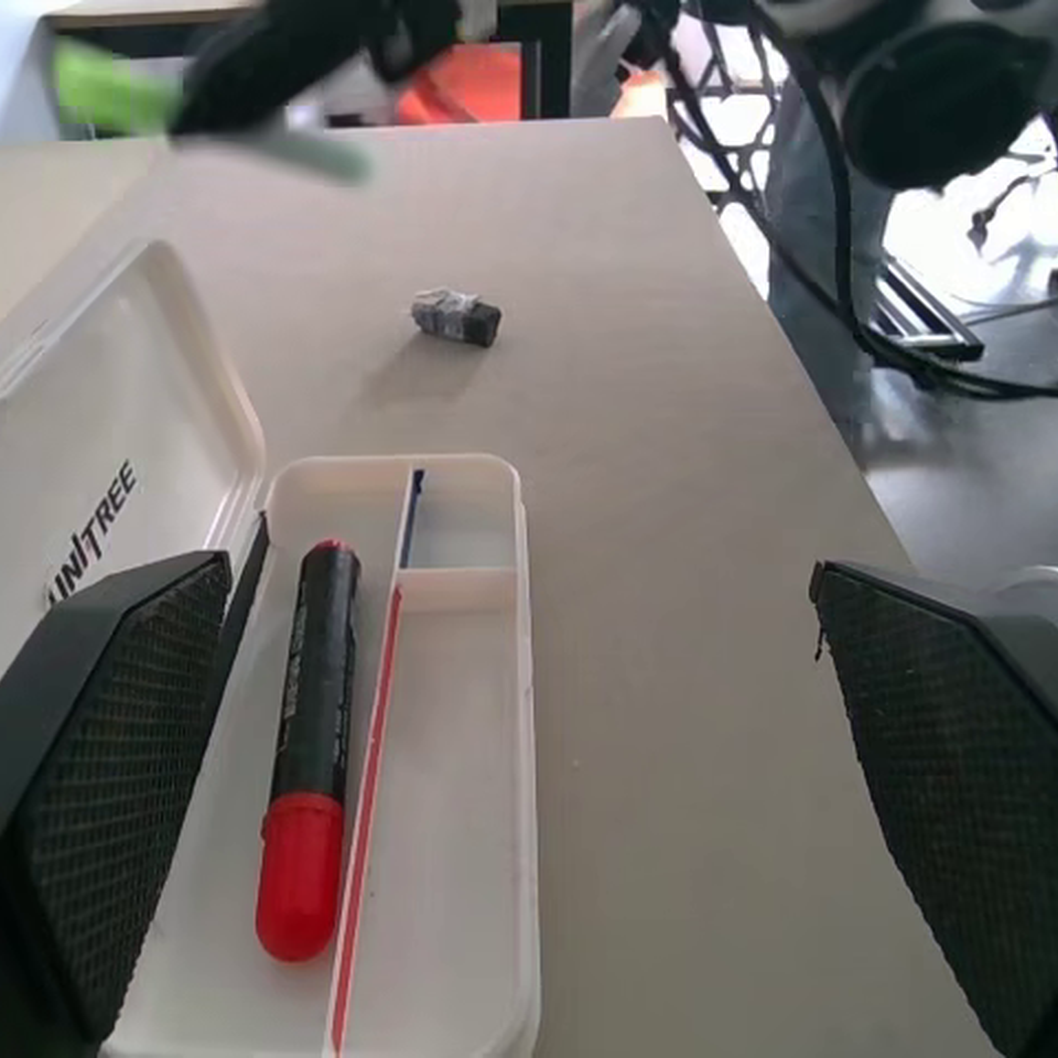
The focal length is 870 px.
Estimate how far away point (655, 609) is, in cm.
24.9
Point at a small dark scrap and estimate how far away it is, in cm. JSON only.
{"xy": [448, 314], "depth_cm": 37.6}
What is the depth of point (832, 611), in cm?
10.0
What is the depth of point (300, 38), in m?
0.247
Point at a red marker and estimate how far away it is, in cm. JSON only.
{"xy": [300, 871], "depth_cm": 17.8}
